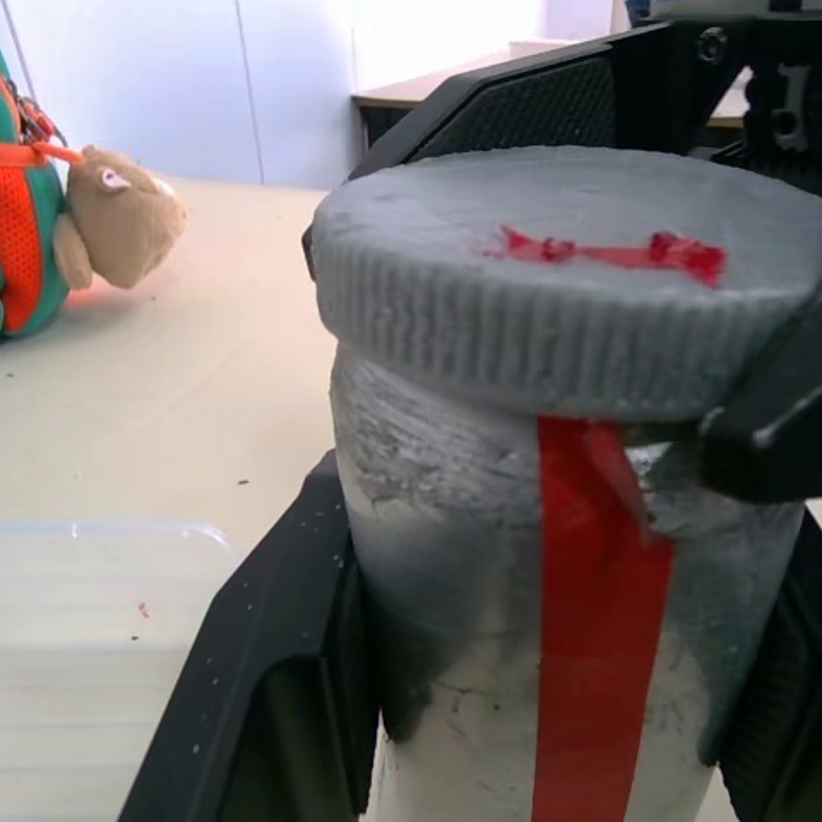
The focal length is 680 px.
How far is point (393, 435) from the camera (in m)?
0.06
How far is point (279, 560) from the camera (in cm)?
6.6
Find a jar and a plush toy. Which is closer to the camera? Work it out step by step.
Jar: at (559, 685), depth ~ 6.0 cm
Plush toy: at (115, 216), depth ~ 40.6 cm
Comparison: 6.0 < 40.6
Closer to the camera: jar
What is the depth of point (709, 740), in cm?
6.9
